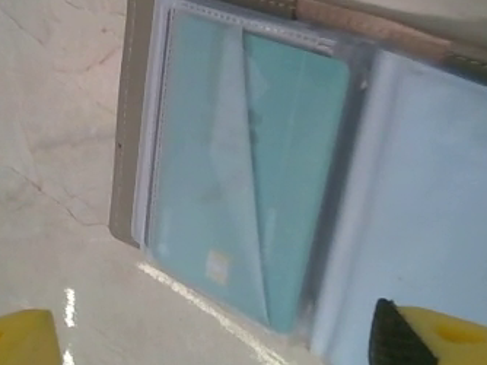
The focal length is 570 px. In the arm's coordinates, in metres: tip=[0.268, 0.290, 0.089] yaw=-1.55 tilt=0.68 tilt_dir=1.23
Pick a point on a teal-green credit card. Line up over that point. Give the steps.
Teal-green credit card: at (251, 171)
Going straight down, the gripper lands at: (376, 207)
Offset right in the picture: about -0.038 m
Offset up in the picture: about 0.003 m
Picture right, in the arm's axes = (cos(yaw), sin(yaw)) = (cos(-1.55), sin(-1.55)) = (0.021, -1.000)
Picture up, in the arm's axes = (-sin(yaw), cos(yaw)) = (1.000, 0.021)
Move = offset right * picture right + offset up * picture up = -0.038 * (0.021, -1.000) + 0.003 * (1.000, 0.021) = (0.002, 0.038) m
New position = tip + move = (0.268, 0.290) + (0.002, 0.038) = (0.270, 0.328) m
Length of the move = sqrt(0.002^2 + 0.038^2) = 0.038 m
Already lined up (within 0.02 m)? 0.038 >= 0.02, so no
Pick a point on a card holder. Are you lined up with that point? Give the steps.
Card holder: at (130, 105)
Going straight down, the gripper lands at: (376, 207)
Offset right in the picture: about -0.098 m
Offset up in the picture: about 0.013 m
Picture right, in the arm's axes = (cos(yaw), sin(yaw)) = (cos(-1.55), sin(-1.55)) = (0.021, -1.000)
Picture up, in the arm's axes = (-sin(yaw), cos(yaw)) = (1.000, 0.021)
Move = offset right * picture right + offset up * picture up = -0.098 * (0.021, -1.000) + 0.013 * (1.000, 0.021) = (0.011, 0.098) m
New position = tip + move = (0.268, 0.290) + (0.011, 0.098) = (0.279, 0.388) m
Length of the move = sqrt(0.011^2 + 0.098^2) = 0.099 m
Lined up (within 0.02 m)? 0.099 >= 0.02, so no
